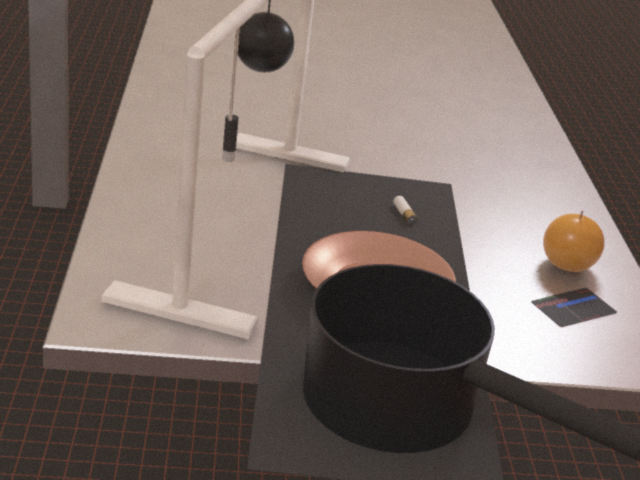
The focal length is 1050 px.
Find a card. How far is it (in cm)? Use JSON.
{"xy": [573, 307], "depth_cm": 119.0}
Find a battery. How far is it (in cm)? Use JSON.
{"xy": [405, 210], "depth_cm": 131.4}
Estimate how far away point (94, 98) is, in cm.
307.8
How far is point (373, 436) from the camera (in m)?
0.936
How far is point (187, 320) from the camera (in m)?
1.071
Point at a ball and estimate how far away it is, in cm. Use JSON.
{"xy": [265, 42], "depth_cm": 113.9}
